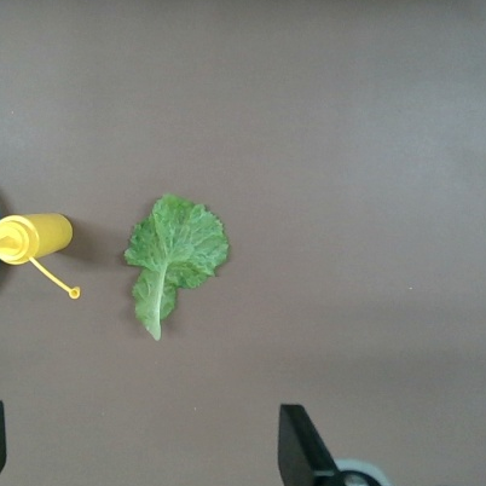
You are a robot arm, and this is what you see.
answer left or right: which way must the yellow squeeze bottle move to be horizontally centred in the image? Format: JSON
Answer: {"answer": "right"}
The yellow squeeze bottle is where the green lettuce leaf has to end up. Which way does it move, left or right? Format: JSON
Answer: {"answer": "left"}
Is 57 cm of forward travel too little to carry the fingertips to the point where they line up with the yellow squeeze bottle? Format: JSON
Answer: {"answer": false}
